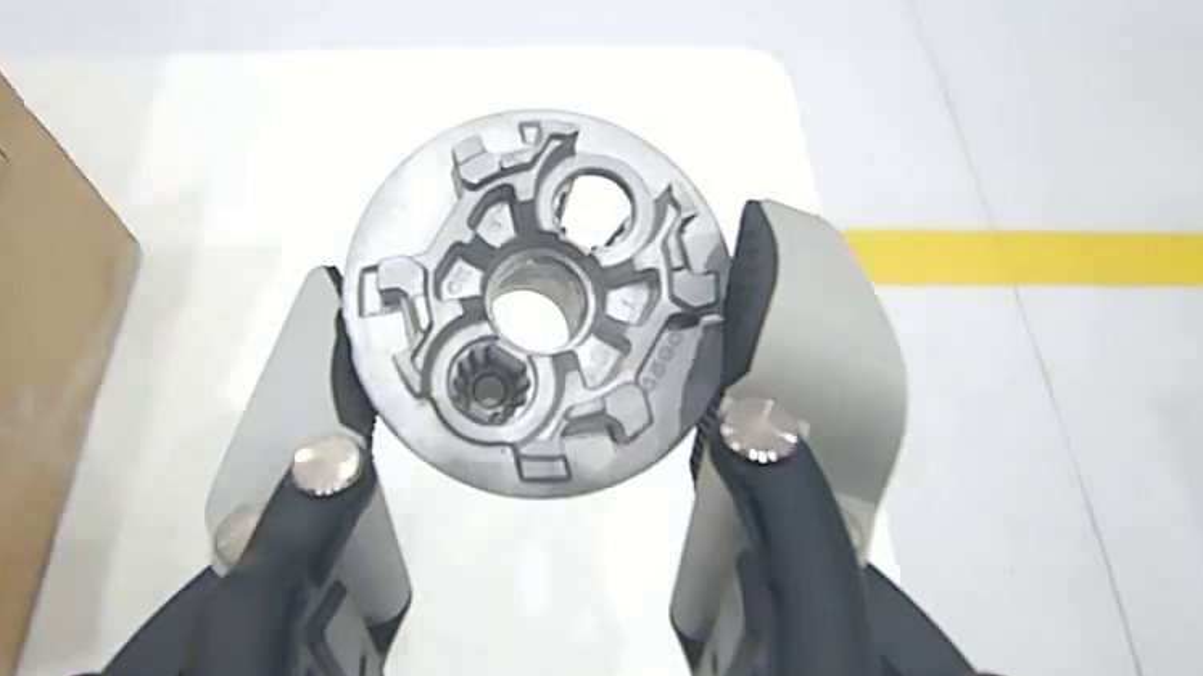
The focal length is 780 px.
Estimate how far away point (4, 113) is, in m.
0.29
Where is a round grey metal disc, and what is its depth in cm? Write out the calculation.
Location: (458, 232)
Endpoints: (520, 494), (546, 112)
Apparent size = sqrt((546 - 520)**2 + (494 - 112)**2) = 383 px
Actual size ~ 5.4 cm
Depth = focal length * actual size / apparent size = 780 * 5.4 / 383 = 11.0 cm
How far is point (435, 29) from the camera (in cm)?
135.9
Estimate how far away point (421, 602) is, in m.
0.30
